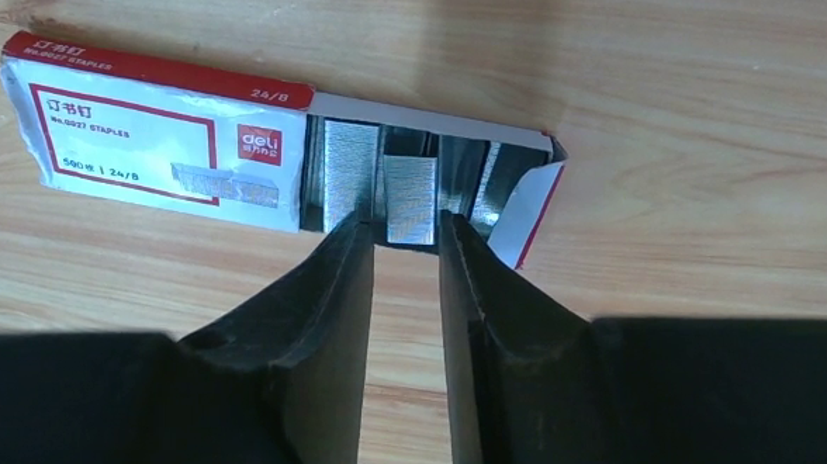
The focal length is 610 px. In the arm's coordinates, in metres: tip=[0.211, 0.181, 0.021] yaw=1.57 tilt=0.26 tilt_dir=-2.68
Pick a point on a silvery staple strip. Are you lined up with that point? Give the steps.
Silvery staple strip: at (409, 172)
Going straight down, the gripper lands at: (381, 227)
Error right in the image ≈ 0.008 m
Error up in the image ≈ 0.018 m
Image right, in the arm's axes = (cos(yaw), sin(yaw)) = (cos(1.57), sin(1.57)) = (0.001, 1.000)
Image up, in the arm's axes = (-sin(yaw), cos(yaw)) = (-1.000, 0.001)
Move = error right · image right + error up · image up = 0.008 · (0.001, 1.000) + 0.018 · (-1.000, 0.001) = (-0.018, 0.008) m
New position = tip + move = (0.211, 0.181) + (-0.018, 0.008) = (0.193, 0.189) m
Length of the move = √((-0.018)² + 0.008²) = 0.01970 m
Lined up (within 0.02 m)? 0.01970 < 0.02, so yes
